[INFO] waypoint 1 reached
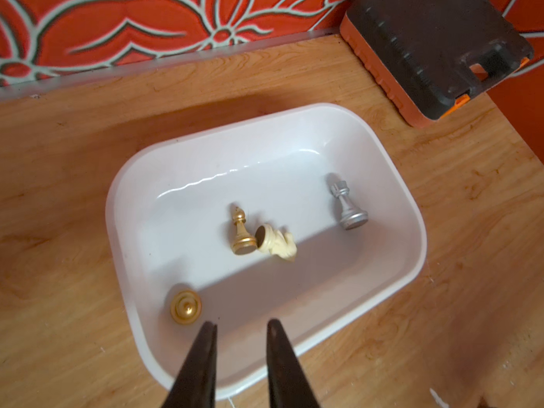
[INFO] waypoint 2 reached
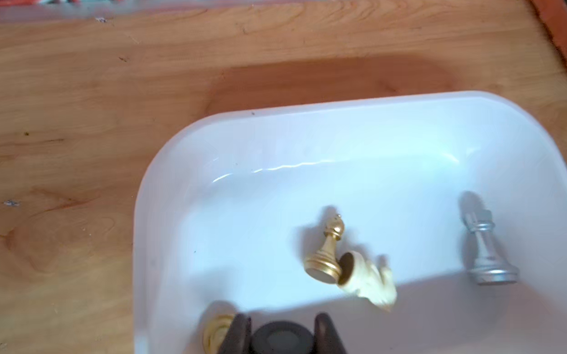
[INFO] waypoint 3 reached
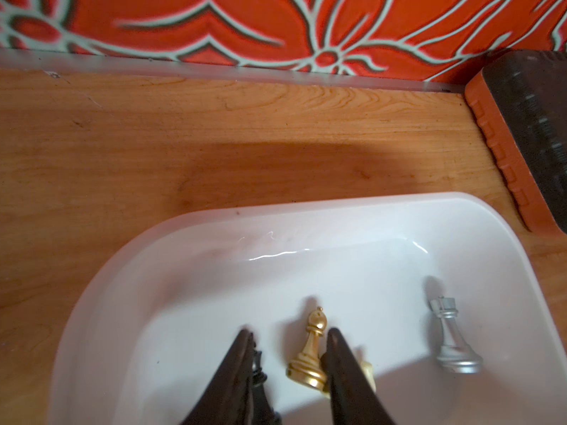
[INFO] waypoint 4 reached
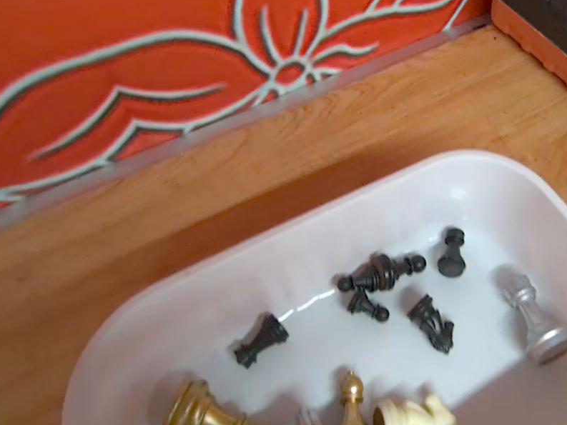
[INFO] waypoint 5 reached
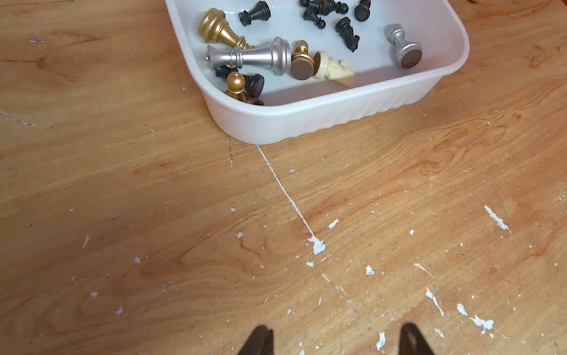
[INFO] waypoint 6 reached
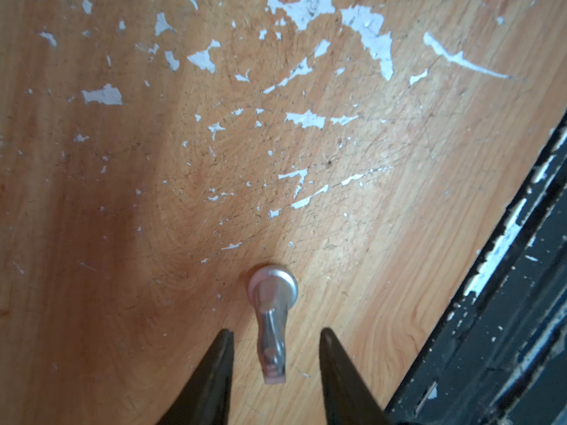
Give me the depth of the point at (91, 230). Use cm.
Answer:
I'd say 13.2 centimeters.
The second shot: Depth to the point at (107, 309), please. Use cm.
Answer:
I'd say 19.4 centimeters.
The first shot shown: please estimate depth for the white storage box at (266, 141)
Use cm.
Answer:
Its depth is about 25.8 centimeters.
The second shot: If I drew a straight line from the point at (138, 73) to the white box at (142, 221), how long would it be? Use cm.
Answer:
Estimated: 13.6 centimeters.
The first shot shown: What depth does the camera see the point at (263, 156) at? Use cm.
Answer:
That's 27.8 centimeters.
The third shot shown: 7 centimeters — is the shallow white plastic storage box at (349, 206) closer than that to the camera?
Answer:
nope
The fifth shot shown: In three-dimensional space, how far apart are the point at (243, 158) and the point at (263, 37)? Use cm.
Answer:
I'd say 12.2 centimeters.
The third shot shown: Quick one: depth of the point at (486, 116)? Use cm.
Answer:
About 27.0 centimeters.
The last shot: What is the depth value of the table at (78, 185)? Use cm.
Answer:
I'd say 12.6 centimeters.
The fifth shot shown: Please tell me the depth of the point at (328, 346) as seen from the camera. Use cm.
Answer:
The depth is 21.6 centimeters.
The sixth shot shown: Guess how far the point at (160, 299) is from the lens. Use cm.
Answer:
Close to 14.5 centimeters.
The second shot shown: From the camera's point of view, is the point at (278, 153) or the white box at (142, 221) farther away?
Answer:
Probably the point at (278, 153).
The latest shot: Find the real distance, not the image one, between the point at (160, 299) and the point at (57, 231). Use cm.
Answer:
Roughly 6.8 centimeters.
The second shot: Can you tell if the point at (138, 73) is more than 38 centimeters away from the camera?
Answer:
nope
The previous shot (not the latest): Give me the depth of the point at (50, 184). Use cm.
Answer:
Its depth is about 23.6 centimeters.
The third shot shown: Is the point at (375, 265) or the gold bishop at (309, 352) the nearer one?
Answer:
Closer: the gold bishop at (309, 352)
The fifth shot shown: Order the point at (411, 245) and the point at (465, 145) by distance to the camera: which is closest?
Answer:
That would be the point at (411, 245).
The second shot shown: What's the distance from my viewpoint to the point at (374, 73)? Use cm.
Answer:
Around 25.9 centimeters.
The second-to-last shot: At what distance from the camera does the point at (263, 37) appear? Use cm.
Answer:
The depth is 30.7 centimeters.
